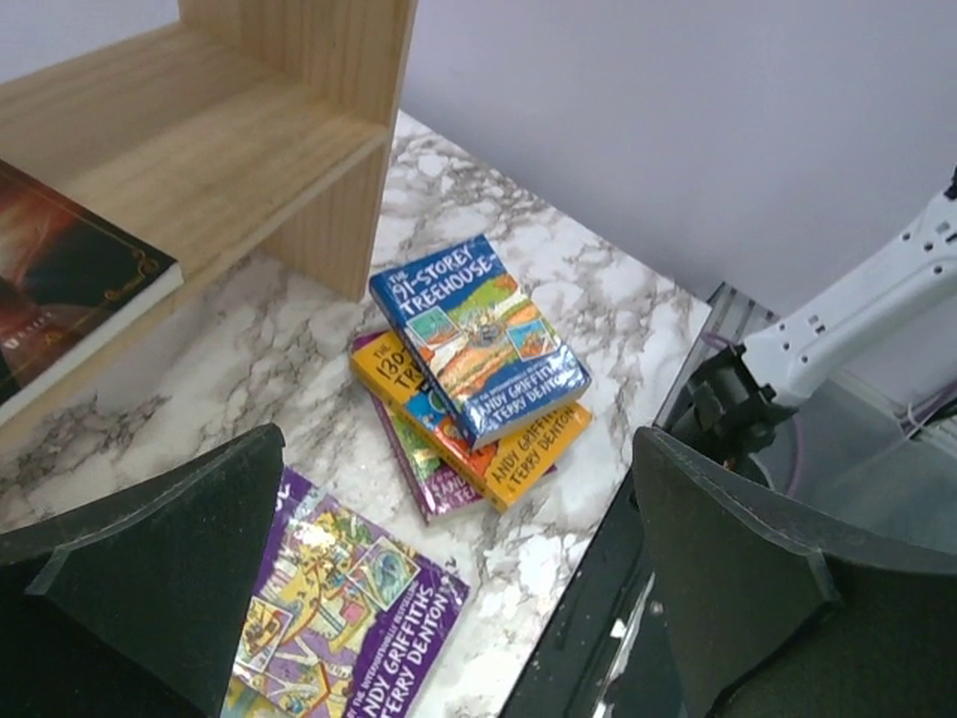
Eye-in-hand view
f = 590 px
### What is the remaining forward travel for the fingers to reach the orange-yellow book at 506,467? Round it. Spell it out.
eighteen centimetres

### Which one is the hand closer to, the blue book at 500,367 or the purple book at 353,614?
the purple book

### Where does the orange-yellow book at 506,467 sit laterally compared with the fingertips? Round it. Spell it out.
right: three centimetres

